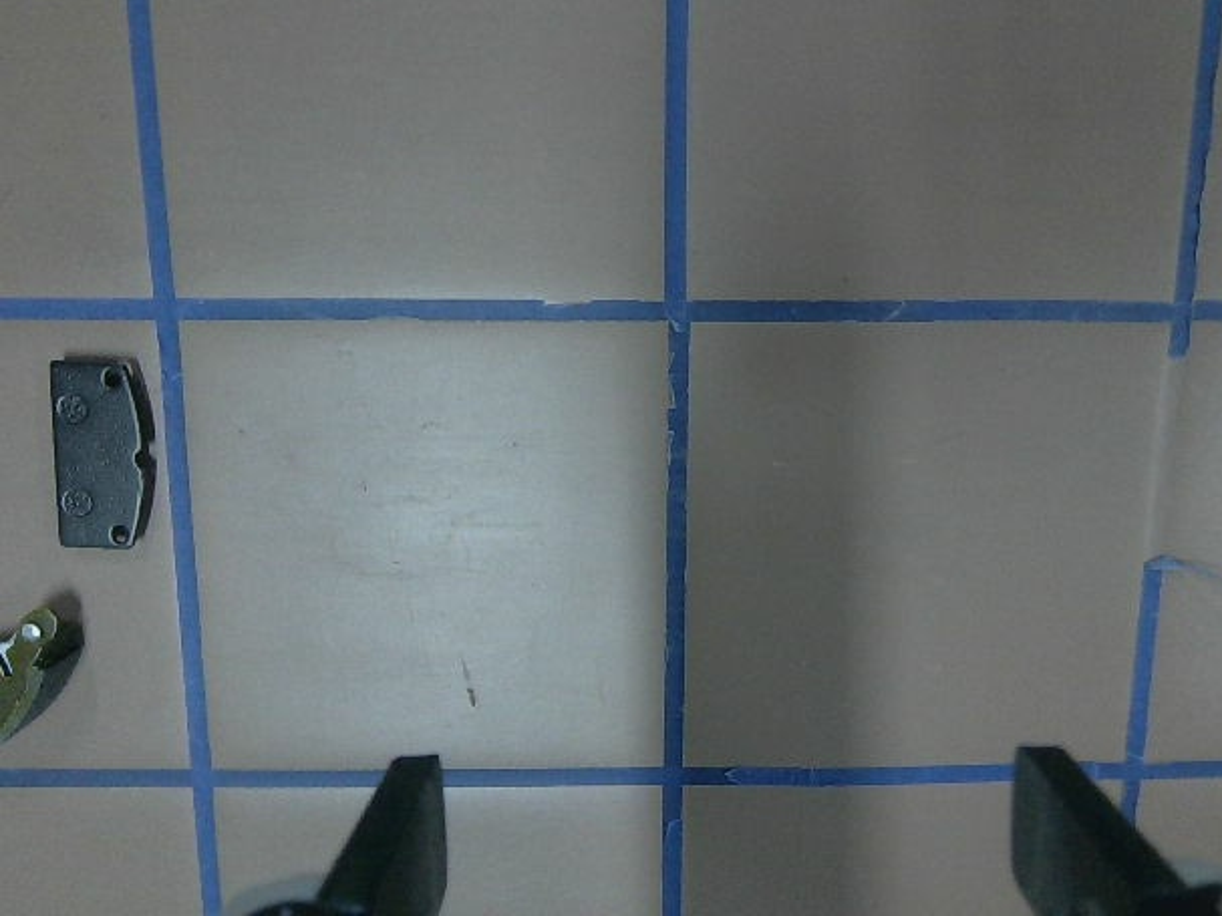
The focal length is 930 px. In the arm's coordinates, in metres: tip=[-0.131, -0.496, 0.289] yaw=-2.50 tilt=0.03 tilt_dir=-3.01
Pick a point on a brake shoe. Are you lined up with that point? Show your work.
Brake shoe: at (31, 655)
Going straight down, the gripper lands at: (662, 475)
Gap right in the picture ≈ -0.302 m
Gap up in the picture ≈ -0.077 m
Picture right, in the arm's axes = (cos(yaw), sin(yaw)) = (cos(-2.50), sin(-2.50)) = (-0.801, -0.598)
Picture up, in the arm's axes = (-sin(yaw), cos(yaw)) = (0.598, -0.801)
Move = gap right * picture right + gap up * picture up = -0.302 * (-0.801, -0.598) + (-0.077) * (0.598, -0.801) = (0.196, 0.242) m
Goal = tip + move = (-0.131, -0.496) + (0.196, 0.242) = (0.065, -0.254) m
Distance to move = sqrt(0.196^2 + 0.242^2) = 0.311 m
Lined up (within 0.02 m)? 0.311 >= 0.02, so no
